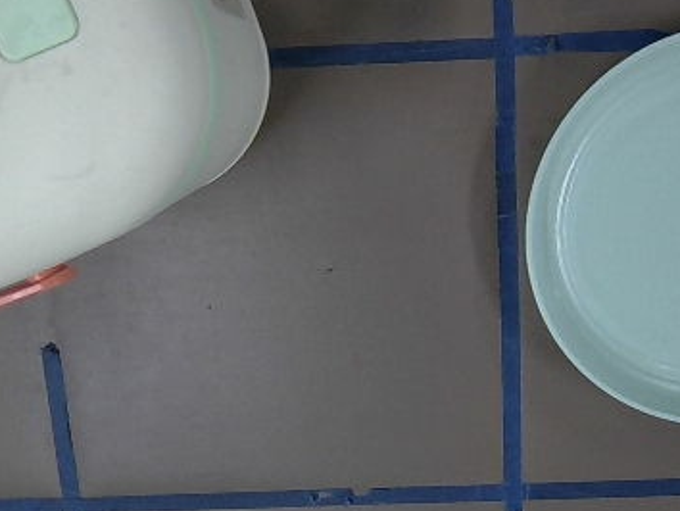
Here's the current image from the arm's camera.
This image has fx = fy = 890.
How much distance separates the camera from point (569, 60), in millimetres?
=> Approx. 435 millimetres.
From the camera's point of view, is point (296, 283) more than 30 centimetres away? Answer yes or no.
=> Yes.
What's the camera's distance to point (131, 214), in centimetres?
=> Approx. 30.5 centimetres.
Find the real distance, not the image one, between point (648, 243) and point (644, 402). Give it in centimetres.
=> Approx. 8.3 centimetres.
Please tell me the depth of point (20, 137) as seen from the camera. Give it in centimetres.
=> Approx. 28.3 centimetres.
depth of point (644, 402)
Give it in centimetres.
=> Approx. 44.7 centimetres.
